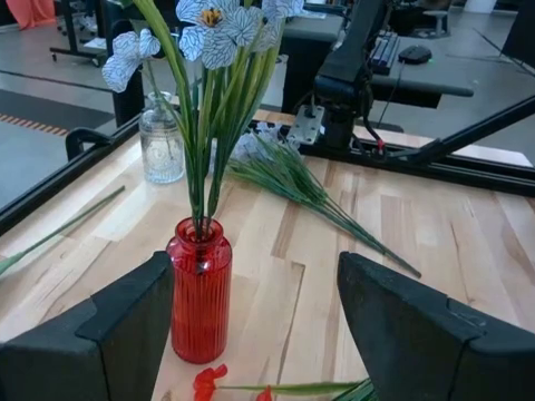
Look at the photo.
Prompt: In a top-bottom mirrored copy of this photo, which side shows the bloom at 134,48, left or right?
Response: Left.

Prompt: Scanning upward from the bottom edge of the image, which of the bloom at 134,48 or the red vase at 201,256 do you hit last?
Response: The bloom.

Prompt: Would taping a card over the left half of the image leave the bloom at 134,48 mostly uncovered?
Response: No.

